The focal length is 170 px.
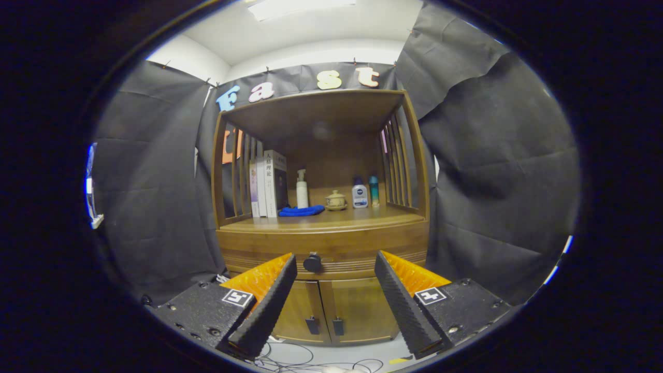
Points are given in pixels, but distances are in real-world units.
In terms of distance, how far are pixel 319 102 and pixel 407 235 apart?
45.3cm

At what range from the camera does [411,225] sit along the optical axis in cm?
33.5

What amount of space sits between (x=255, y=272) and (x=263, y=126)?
567 millimetres

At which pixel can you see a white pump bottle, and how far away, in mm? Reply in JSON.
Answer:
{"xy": [301, 188], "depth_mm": 653}

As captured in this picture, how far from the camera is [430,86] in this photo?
26.41 inches

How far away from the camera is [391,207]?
1.885 ft

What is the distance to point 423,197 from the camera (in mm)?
344

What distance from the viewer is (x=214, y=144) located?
35.9 cm

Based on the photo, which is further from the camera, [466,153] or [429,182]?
[429,182]

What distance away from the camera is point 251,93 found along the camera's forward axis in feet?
3.36

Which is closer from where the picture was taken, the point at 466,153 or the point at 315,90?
the point at 466,153

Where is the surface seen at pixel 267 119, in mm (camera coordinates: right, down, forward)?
(-227, -264, 474)

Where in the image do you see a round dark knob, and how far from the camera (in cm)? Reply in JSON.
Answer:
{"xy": [313, 262], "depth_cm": 30.4}

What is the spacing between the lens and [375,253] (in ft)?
1.10

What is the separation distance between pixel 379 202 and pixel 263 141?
0.60 m

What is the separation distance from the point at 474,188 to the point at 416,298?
0.82 m

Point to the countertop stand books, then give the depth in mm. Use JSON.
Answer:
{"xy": [268, 184], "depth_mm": 543}

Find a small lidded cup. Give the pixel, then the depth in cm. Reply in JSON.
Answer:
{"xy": [335, 200], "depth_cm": 62.3}

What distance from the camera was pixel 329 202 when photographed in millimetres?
633

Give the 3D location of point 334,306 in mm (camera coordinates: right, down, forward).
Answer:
(-3, 351, 329)

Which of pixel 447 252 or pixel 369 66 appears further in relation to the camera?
pixel 369 66

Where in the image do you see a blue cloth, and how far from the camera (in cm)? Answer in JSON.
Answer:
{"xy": [301, 211], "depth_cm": 55.1}

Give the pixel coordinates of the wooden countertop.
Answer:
(352, 218)
